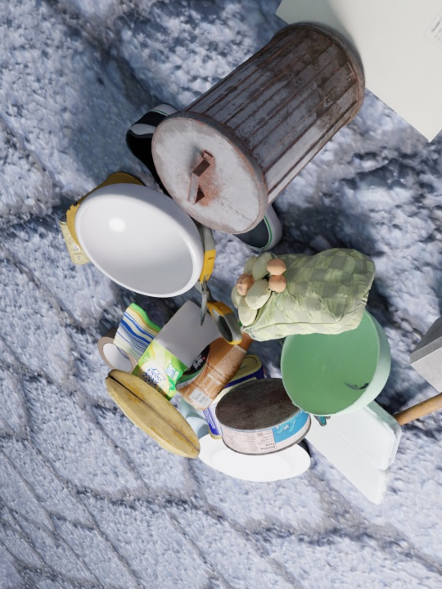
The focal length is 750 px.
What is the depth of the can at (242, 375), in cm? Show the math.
Opposite edges: (260, 359), (209, 427)
Real span ≈ 13.0 cm
Span in the image = √((260 − 209)² + (427 − 359)²) = 85 px
Distance = focal length × real span ÷ span in the image = 750 × 13.0 ÷ 85 = 114.7 cm
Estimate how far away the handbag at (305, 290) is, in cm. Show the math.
Opposite edges: (230, 293), (371, 285)
Real span ≈ 17.3 cm
Span in the image = √((371 − 230)² + (293 − 285)²) = 141 px
Distance = focal length × real span ÷ span in the image = 750 × 17.3 ÷ 141 = 92.0 cm
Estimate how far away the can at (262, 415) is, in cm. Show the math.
Opposite edges: (214, 414), (309, 415)
Real span ≈ 13.2 cm
Span in the image = √((309 − 214)² + (415 − 414)²) = 95 px
Distance = focal length × real span ÷ span in the image = 750 × 13.2 ÷ 95 = 104.2 cm
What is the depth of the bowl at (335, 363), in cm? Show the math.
Opposite edges: (283, 383), (390, 348)
Real span ≈ 14.3 cm
Span in the image = √((390 − 283)² + (383 − 348)²) = 113 px
Distance = focal length × real span ÷ span in the image = 750 × 14.3 ÷ 113 = 94.9 cm
